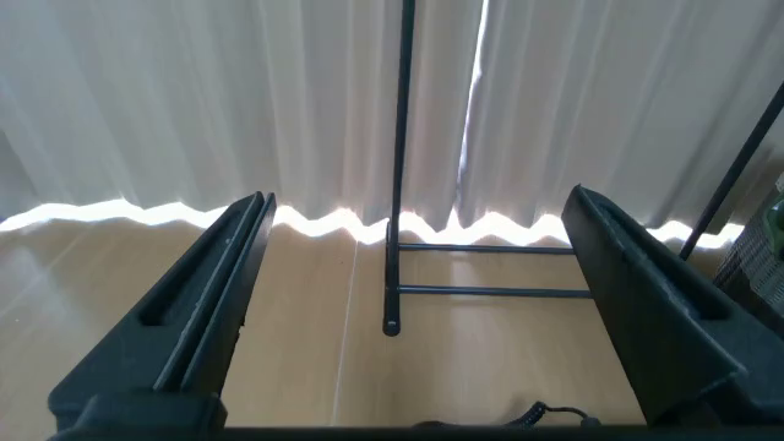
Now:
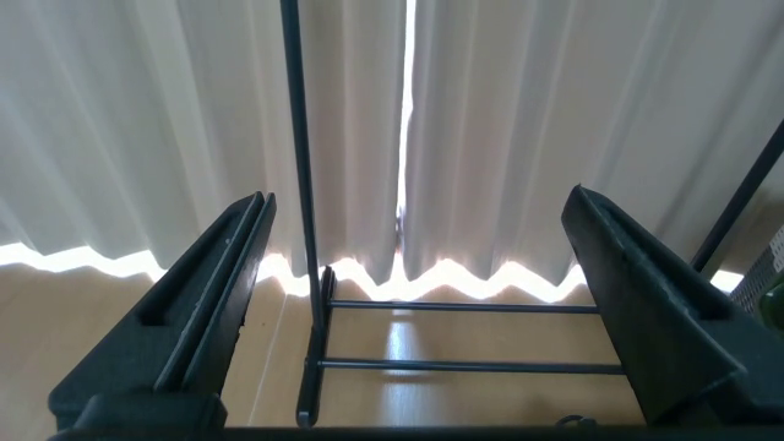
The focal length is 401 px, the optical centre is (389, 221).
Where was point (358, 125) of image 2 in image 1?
[430, 89]
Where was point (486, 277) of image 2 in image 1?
[529, 226]
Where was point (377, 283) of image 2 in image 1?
[436, 230]
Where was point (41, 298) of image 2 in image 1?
[147, 243]
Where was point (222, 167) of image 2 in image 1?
[314, 125]
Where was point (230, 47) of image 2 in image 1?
[336, 22]
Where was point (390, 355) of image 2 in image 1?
[453, 283]
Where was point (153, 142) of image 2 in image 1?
[256, 105]
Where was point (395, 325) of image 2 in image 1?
[454, 261]
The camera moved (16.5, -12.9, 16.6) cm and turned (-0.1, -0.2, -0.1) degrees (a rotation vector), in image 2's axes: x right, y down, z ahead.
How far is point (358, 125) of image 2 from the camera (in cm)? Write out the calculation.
Same point in image 1: (430, 89)
Lens distortion: small
Without the rotation = (430, 89) rotated by (0.1, 0.2, 0.1) degrees = (432, 88)
Disparity in x = 432 − 358 = 74 px
Pixels from centre = 432 − 389 = 43 px
Depth = (focal length × move right − pixels from centre × move ahead) / disparity = (401 × 16.5 − 43 × 16.6) / 74 = (6616.5 − 713.8) / 74 = 5902.7 / 74 = 79.8 cm
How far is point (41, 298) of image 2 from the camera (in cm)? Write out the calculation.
Same point in image 1: (147, 243)
Lens distortion: small
Without the rotation = (147, 243) rotated by (0.1, 0.2, 0.1) degrees = (149, 242)
Disparity in x = 149 − 41 = 108 px
Pixels from centre = 149 − 389 = -240 px
Depth = (focal length × move right − pixels from centre × move ahead) / disparity = (401 × 16.5 − (-240) × 16.6) / 108 = (6616.5 − (-3984)) / 108 = 10600.5 / 108 = 98.2 cm
